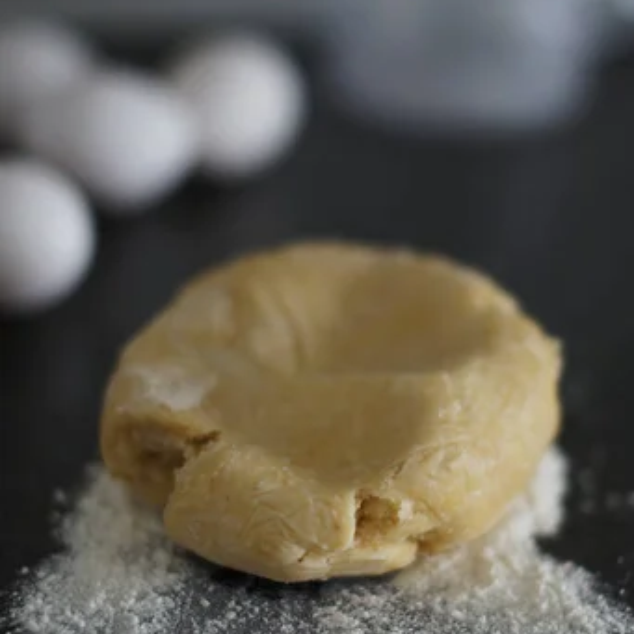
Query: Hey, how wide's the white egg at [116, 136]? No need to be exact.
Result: 0.04 m
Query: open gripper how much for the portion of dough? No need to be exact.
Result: 0.12 m
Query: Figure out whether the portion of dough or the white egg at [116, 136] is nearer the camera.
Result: the portion of dough
